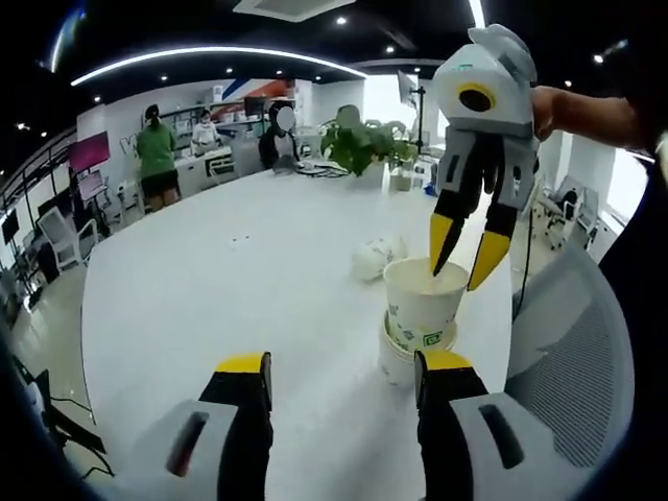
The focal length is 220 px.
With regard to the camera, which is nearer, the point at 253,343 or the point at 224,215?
the point at 253,343

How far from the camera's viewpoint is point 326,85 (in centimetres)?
524.2

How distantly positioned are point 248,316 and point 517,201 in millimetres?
361

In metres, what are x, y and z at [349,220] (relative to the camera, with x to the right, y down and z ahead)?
(0.026, -0.082, 0.596)

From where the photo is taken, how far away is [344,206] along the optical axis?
0.69 metres

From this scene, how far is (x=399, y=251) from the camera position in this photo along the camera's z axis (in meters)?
0.38

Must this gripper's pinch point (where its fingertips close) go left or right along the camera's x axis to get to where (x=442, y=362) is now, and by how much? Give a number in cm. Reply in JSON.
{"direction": "right", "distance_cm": 5.1}

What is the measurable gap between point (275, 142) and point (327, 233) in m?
1.38

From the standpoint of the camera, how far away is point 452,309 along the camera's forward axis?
15.4 centimetres

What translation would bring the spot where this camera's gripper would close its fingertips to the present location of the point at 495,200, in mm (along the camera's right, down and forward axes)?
(120, -88, 9)

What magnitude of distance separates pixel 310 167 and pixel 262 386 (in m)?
1.19

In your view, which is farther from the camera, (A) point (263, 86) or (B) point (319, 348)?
(A) point (263, 86)

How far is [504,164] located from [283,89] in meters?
6.83

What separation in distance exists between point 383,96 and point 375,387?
245.48 inches

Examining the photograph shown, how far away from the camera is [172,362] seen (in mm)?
221

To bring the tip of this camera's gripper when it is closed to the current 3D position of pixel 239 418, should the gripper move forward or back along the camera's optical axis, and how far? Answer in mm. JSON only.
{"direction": "back", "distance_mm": 71}

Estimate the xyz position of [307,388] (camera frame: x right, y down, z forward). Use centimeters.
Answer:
(-3.8, 16.3, 22.4)

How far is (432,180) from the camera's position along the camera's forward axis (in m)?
0.81

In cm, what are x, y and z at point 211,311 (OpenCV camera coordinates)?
(-21.3, 10.1, 31.4)

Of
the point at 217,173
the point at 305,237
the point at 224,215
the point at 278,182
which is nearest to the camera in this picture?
the point at 305,237

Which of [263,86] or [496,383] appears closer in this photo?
[496,383]

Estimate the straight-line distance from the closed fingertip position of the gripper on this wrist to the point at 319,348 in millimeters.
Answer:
172

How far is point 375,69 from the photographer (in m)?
4.45

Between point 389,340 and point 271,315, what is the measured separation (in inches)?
7.88

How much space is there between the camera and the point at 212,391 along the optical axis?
65 millimetres

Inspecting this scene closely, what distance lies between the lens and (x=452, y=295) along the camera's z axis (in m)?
0.15

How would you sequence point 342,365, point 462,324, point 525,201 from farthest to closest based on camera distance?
1. point 462,324
2. point 342,365
3. point 525,201
